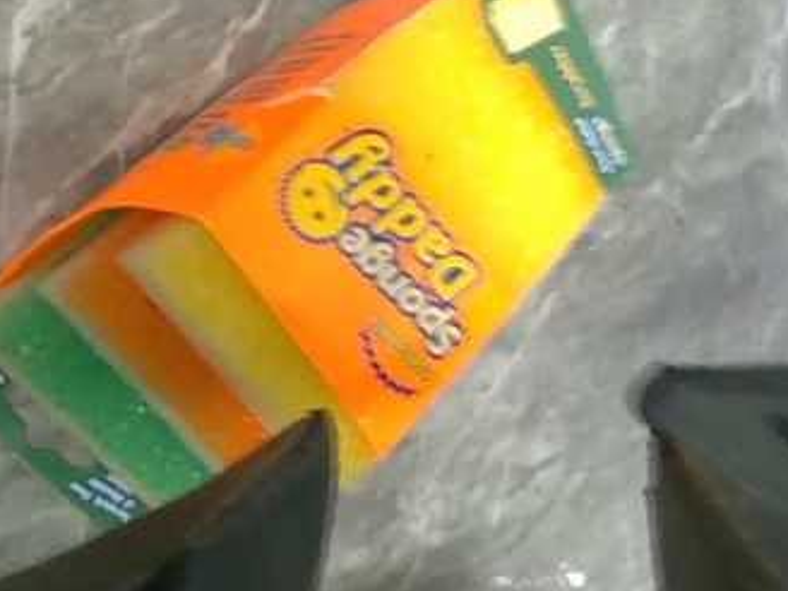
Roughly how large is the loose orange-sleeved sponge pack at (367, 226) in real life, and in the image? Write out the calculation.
True size ≈ 17.4 cm
Edge pixels: (41, 477), (592, 55)
Apparent size = √((592 - 41)² + (477 - 55)²) = 694 px
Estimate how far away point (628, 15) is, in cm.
36.1
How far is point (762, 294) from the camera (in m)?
0.46
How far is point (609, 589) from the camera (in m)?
0.40
